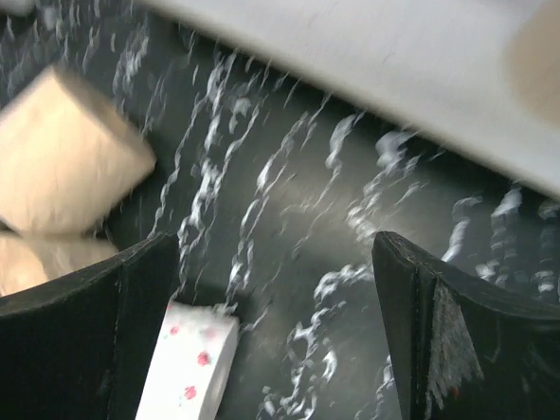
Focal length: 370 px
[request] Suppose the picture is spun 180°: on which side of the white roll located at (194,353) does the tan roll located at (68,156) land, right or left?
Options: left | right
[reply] right
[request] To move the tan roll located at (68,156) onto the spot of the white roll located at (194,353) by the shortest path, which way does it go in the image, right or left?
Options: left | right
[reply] right
